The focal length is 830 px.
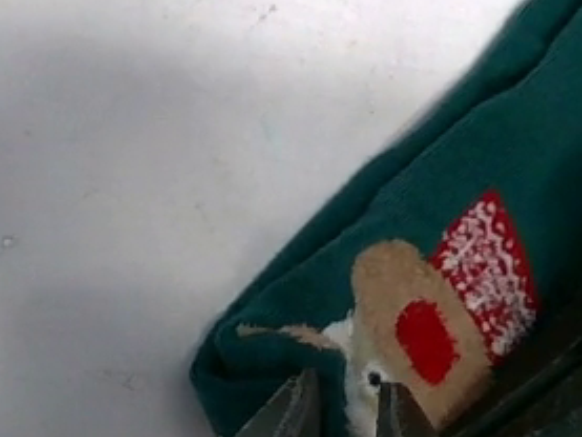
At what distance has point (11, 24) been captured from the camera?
132 millimetres

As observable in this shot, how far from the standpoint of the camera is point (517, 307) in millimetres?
190

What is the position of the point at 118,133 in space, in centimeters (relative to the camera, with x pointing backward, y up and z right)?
(-14.3, 1.4, -2.8)

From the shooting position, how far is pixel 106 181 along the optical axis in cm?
14.3

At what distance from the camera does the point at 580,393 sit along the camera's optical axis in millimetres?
161

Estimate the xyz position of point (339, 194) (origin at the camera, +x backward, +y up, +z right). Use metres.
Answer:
(-0.171, 0.005, 0.010)

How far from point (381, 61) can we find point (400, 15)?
1.1 centimetres

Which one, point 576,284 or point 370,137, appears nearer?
point 370,137

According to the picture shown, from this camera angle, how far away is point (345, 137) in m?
0.170

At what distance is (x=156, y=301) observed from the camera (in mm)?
152

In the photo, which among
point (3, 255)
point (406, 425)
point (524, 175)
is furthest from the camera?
point (524, 175)

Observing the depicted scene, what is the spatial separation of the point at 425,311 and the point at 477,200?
0.028 metres

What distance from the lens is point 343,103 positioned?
0.552 ft

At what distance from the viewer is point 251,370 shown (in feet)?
0.525

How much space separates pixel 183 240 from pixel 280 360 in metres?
0.030

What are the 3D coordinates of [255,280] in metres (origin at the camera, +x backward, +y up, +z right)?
(-0.163, -0.012, -0.007)

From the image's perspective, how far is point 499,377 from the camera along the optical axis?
185mm

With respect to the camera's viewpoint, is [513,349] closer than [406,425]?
No

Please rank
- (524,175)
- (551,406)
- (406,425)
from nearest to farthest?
(406,425)
(551,406)
(524,175)

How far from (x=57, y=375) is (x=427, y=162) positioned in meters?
0.086

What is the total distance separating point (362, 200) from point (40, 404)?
75 mm

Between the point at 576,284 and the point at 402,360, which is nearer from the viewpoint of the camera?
the point at 402,360
